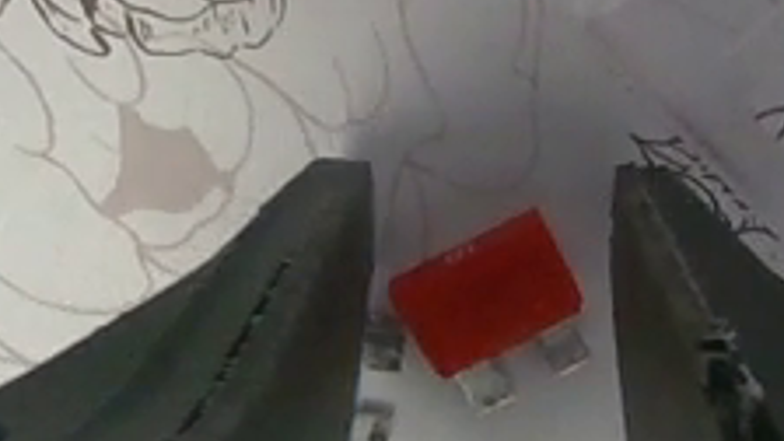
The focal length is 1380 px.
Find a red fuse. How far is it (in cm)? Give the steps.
Location: (495, 292)
Opposite edges: (423, 352), (573, 277)
Apparent size = sqrt((573 - 423)^2 + (352 - 277)^2) = 168 px
True size: about 1.9 cm
Distance from the camera = focal length * true size / apparent size = 1380 * 1.9 / 168 = 15.6 cm
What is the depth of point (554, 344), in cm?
15.7
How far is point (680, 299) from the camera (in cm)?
10.2
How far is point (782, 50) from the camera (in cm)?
15.4
